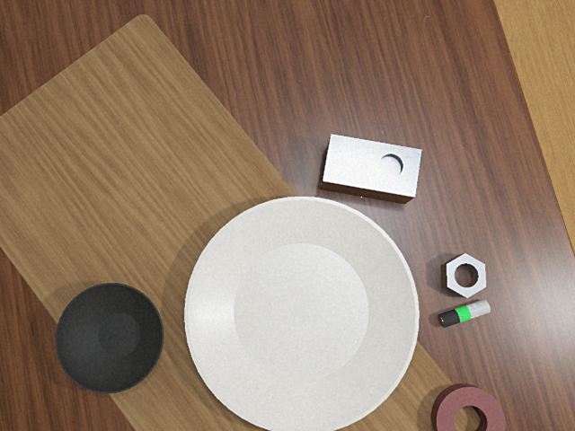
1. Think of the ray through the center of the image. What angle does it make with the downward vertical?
approx. 8 deg
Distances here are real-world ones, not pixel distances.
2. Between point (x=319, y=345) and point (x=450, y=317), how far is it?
approx. 13.4 cm
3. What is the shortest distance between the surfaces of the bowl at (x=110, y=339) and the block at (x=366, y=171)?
approx. 20.3 cm
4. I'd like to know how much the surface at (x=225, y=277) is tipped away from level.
approx. 28 deg
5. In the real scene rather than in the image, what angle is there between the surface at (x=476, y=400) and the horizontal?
approx. 0 deg
